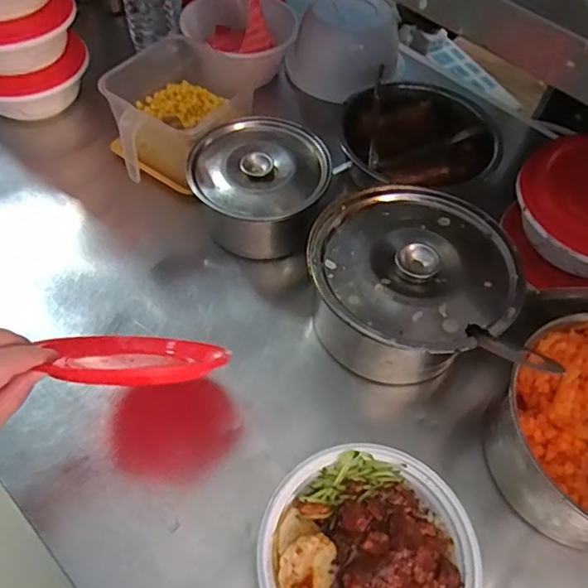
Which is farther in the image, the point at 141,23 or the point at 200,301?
the point at 141,23

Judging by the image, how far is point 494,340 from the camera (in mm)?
467

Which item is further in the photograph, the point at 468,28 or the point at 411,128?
the point at 411,128

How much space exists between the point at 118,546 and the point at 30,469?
0.11 metres

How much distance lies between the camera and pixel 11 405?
0.38 m

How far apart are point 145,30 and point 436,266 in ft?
1.89

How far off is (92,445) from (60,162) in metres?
0.46

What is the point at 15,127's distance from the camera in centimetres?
73.3

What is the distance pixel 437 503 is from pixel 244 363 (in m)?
0.23

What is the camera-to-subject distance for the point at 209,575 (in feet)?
1.51

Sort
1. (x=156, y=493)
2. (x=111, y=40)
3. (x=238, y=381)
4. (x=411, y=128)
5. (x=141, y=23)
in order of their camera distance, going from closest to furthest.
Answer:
(x=156, y=493) < (x=238, y=381) < (x=411, y=128) < (x=141, y=23) < (x=111, y=40)

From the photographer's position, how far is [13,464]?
1.632 ft

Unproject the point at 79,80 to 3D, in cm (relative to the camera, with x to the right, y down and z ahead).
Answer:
(-29.6, -29.5, 74.9)

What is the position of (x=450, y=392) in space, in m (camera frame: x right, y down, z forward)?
(0.203, 0.128, 0.699)

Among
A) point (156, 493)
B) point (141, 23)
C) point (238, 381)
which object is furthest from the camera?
point (141, 23)

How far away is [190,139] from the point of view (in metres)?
0.61

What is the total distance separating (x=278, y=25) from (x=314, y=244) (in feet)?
1.66

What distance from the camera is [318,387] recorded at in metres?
0.56

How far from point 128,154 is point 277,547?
17.71 inches

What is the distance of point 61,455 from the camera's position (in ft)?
1.65

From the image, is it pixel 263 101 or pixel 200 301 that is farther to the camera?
pixel 263 101

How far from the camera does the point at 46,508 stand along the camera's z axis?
47.4 centimetres

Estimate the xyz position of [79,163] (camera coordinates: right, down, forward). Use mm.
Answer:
(-317, -193, 802)
